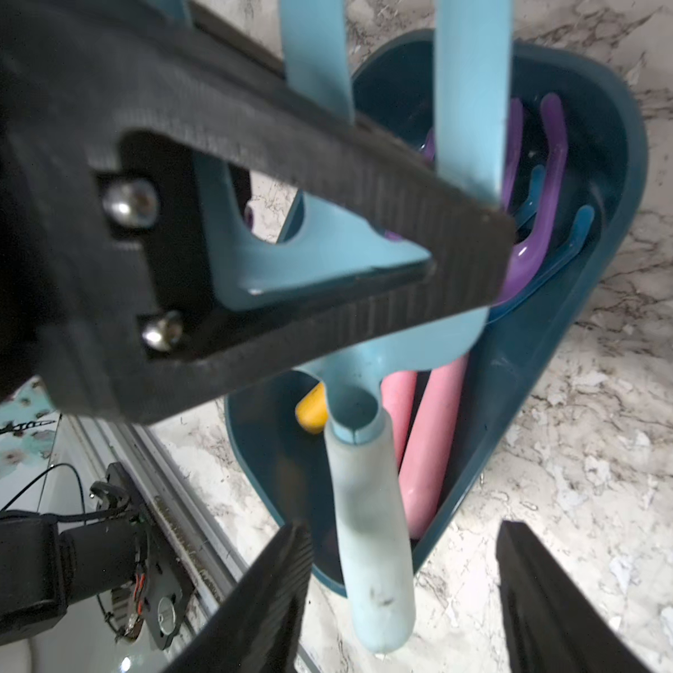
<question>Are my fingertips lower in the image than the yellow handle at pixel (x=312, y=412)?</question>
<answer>Yes.</answer>
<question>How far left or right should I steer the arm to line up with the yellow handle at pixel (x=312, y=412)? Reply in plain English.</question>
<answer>The TCP must translate sideways to align with the yellow handle at pixel (x=312, y=412), by 5.5 cm left.</answer>
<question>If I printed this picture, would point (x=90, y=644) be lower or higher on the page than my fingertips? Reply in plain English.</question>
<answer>Point (x=90, y=644) is lower in the picture.</answer>
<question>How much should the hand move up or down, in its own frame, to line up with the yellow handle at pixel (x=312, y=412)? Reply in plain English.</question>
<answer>The TCP, moving up or down in the gripper's own frame to center on the yellow handle at pixel (x=312, y=412), needs to go 7.1 cm down.</answer>
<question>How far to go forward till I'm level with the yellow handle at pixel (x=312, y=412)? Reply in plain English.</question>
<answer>Depth-wise, along the approach, the yellow handle at pixel (x=312, y=412) lies in front of the fingers by 14.4 cm.</answer>
